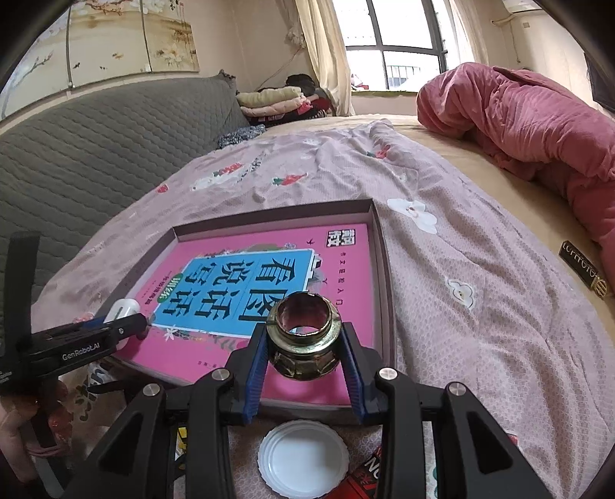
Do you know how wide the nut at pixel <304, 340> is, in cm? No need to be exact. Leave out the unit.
3
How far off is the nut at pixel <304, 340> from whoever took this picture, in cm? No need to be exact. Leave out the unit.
10
